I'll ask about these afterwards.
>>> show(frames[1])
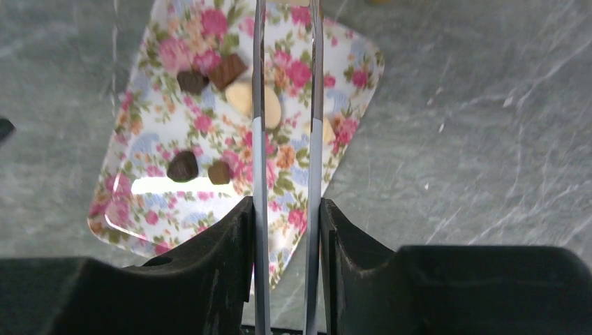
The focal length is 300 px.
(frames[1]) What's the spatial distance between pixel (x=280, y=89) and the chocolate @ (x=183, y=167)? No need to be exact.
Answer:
12 centimeters
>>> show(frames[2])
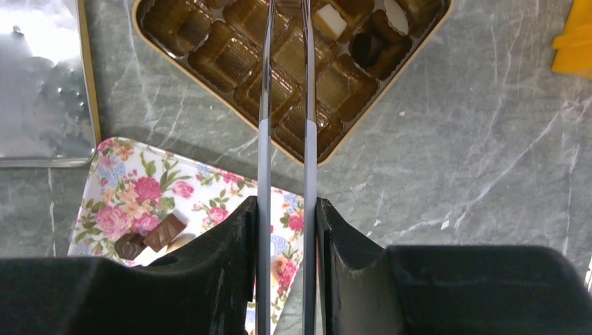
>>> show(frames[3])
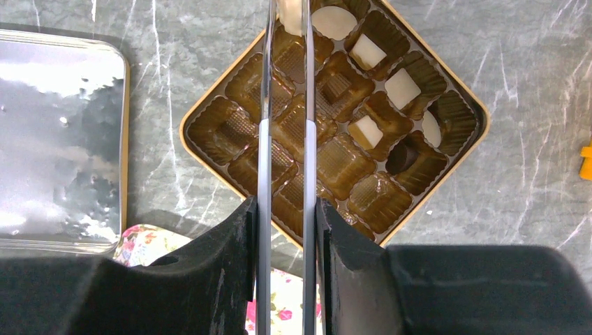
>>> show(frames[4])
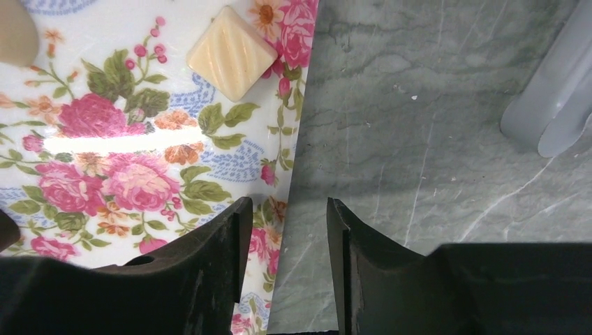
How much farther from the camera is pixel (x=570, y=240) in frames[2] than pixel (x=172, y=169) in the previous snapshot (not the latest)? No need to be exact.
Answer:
7 centimeters
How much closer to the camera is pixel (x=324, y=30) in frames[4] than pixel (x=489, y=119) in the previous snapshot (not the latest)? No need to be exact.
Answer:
11 centimeters
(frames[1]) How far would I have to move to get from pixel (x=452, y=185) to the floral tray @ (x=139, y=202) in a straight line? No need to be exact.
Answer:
35 centimeters
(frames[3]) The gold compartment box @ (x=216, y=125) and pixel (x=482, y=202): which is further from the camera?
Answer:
Pixel (x=482, y=202)
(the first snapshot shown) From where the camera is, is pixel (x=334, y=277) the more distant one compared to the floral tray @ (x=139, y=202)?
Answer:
No
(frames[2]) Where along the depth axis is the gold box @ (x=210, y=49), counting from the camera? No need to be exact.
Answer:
25 centimeters
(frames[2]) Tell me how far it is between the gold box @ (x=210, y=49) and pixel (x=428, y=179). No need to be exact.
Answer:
25 centimeters
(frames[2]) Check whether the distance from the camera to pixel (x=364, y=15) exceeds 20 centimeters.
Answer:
Yes
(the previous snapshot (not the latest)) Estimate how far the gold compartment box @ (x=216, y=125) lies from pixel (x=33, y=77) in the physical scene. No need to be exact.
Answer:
17 centimeters
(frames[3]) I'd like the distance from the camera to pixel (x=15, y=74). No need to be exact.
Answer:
26 centimeters
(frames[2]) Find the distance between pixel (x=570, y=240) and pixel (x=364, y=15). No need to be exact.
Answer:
36 centimeters
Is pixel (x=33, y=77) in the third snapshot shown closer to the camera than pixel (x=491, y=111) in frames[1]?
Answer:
Yes
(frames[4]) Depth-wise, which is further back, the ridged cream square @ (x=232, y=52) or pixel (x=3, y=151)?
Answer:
Pixel (x=3, y=151)
